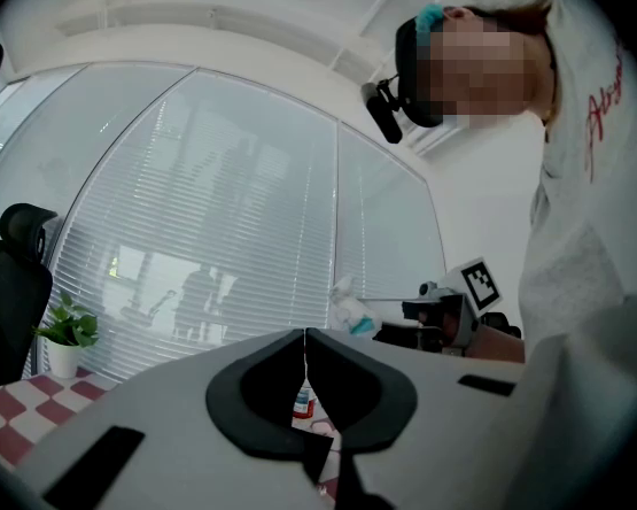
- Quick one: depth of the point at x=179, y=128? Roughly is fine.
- about 0.55 m
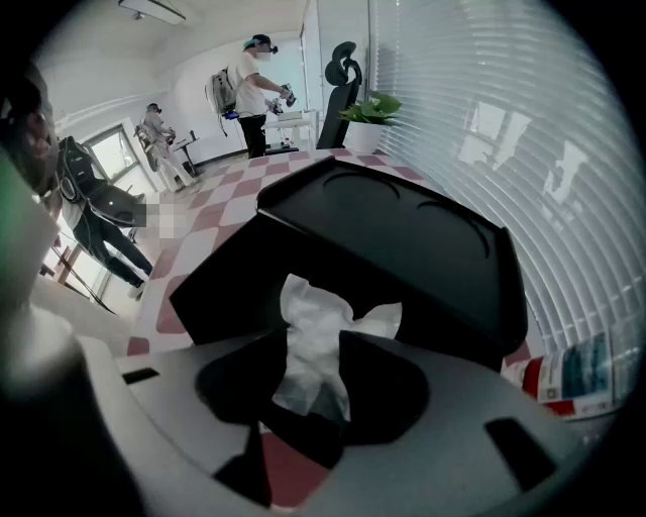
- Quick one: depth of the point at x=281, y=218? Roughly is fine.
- about 0.13 m
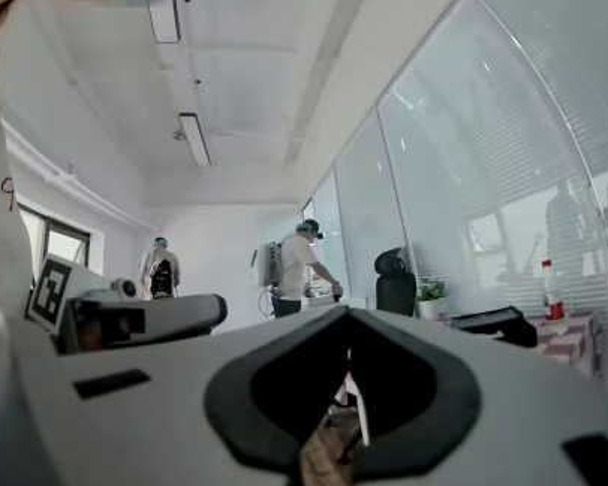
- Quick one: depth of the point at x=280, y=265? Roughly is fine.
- about 2.02 m
